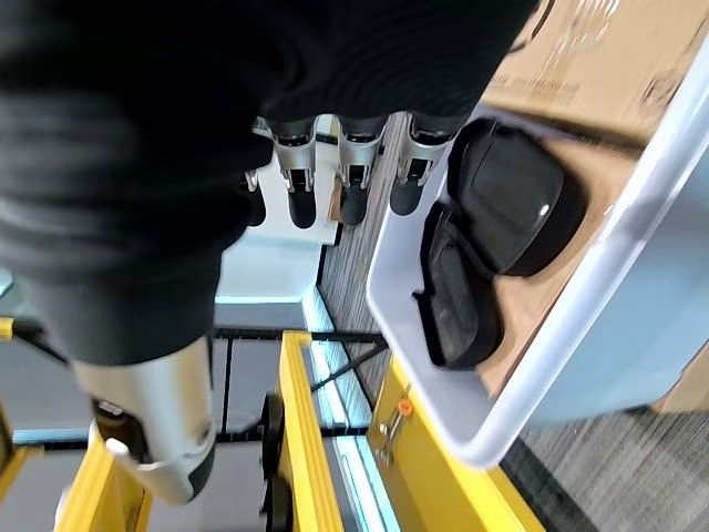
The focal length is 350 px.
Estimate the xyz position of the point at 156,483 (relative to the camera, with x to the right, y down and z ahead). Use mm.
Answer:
(-42, 46, 81)

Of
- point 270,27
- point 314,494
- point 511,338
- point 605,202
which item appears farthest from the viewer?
point 314,494

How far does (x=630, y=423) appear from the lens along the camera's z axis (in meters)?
0.619

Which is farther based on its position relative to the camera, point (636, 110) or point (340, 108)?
point (636, 110)

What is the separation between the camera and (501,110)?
1.350 ft

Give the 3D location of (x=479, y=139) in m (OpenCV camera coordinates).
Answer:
(0.182, -0.189, 0.454)

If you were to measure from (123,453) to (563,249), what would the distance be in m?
0.380

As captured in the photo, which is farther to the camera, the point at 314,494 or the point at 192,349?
the point at 314,494

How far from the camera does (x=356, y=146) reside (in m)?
0.126

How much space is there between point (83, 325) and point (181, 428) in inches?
1.20

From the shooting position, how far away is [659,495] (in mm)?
560

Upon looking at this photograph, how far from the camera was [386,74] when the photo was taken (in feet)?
0.206

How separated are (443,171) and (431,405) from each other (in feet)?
1.130

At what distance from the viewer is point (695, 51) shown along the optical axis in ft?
0.668

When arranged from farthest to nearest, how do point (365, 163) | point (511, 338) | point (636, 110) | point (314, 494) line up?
point (314, 494) → point (511, 338) → point (636, 110) → point (365, 163)

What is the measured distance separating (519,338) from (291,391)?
510 millimetres

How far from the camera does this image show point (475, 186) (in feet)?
1.468

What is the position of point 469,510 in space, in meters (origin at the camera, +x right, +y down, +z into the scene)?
(0.258, 0.451, 0.693)

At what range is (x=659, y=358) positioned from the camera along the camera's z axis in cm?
37.0

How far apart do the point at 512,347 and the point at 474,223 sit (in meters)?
0.158

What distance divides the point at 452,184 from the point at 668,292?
0.910ft

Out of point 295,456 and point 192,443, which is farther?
point 295,456

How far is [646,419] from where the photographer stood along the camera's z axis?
59.7 centimetres
